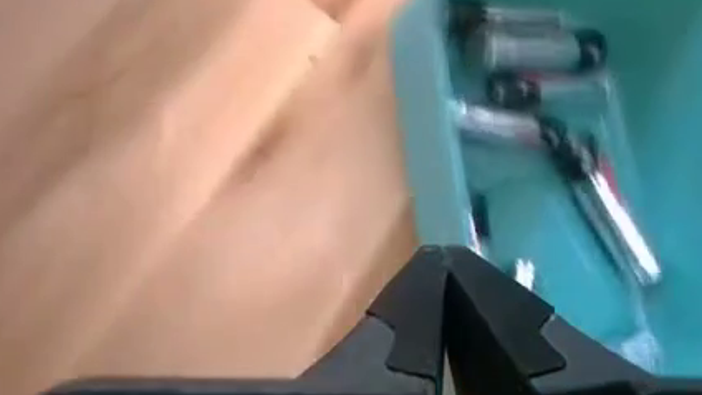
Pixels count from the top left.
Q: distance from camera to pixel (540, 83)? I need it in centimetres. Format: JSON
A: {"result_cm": 16.2}
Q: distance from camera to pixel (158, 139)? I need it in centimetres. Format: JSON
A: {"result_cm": 12.7}
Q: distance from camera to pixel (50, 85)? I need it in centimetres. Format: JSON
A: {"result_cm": 12.1}
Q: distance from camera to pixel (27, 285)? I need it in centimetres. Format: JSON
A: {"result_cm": 11.5}
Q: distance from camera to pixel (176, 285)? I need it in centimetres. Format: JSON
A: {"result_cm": 12.5}
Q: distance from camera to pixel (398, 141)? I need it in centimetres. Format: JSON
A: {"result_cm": 15.1}
